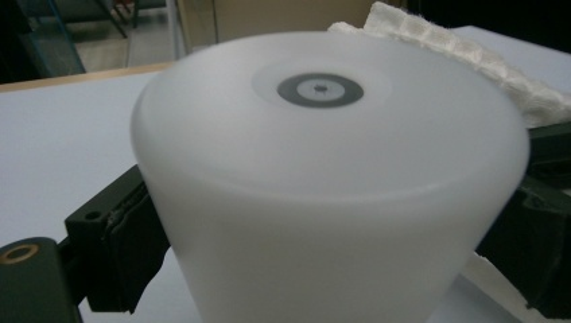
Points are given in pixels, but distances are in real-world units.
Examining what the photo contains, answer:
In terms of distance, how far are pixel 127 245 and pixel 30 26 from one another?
4.979ft

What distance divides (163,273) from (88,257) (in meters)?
0.107

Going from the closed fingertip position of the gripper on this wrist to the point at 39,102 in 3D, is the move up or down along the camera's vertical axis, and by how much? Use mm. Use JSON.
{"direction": "up", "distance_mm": 70}

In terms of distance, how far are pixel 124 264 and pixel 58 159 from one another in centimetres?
23.1

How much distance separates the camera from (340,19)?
5.676 ft

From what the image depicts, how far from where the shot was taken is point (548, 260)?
0.059 metres

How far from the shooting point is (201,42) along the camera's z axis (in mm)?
1542

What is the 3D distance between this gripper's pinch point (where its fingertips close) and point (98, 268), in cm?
7.3

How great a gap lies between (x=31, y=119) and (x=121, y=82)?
0.330ft

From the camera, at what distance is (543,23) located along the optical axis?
881mm

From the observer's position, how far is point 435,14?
4.147 ft

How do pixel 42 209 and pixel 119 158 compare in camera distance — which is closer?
pixel 42 209

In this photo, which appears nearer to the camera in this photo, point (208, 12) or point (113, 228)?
point (113, 228)

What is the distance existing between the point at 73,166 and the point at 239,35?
4.955 ft

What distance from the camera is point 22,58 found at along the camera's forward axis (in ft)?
3.496

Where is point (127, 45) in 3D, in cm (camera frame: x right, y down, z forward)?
(-145.5, -107.6, 268.9)

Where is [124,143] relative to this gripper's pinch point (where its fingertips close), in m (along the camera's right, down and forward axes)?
(-0.152, -0.022, 0.146)

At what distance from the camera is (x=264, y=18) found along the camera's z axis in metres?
1.572

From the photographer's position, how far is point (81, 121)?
0.942 feet

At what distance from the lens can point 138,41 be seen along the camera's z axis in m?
2.782

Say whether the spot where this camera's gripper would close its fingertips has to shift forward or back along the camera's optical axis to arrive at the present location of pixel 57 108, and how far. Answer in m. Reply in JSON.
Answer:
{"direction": "forward", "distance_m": 0.196}

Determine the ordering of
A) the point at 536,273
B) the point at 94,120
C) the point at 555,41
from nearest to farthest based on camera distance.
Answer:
the point at 536,273 < the point at 94,120 < the point at 555,41

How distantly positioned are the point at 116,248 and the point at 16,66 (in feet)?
4.595

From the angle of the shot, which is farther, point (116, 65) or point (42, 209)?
point (116, 65)

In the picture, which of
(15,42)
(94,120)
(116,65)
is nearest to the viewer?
(94,120)

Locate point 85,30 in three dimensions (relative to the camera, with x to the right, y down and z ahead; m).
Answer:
(-2.131, -1.403, 3.103)

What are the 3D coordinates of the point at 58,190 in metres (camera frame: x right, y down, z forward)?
(-0.165, 0.022, 0.212)
